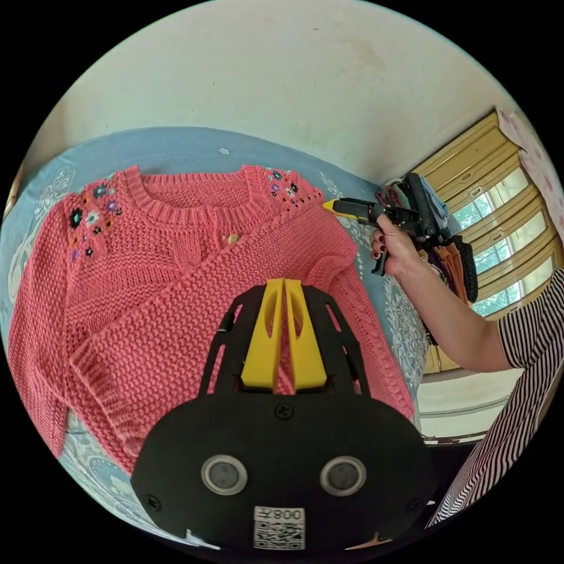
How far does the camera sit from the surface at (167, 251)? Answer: 19 cm.
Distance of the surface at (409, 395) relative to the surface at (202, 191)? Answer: 74 cm.
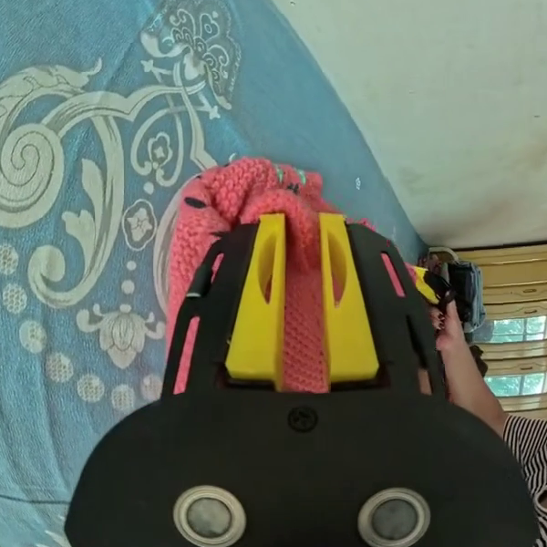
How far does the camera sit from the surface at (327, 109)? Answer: 40 cm.
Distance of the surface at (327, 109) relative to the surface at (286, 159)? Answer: 19 cm.
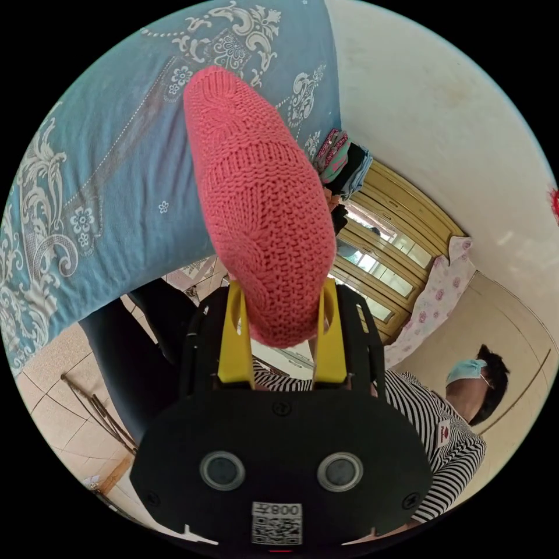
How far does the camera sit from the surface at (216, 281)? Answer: 216 cm.
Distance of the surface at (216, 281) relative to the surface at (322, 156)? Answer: 191 cm.
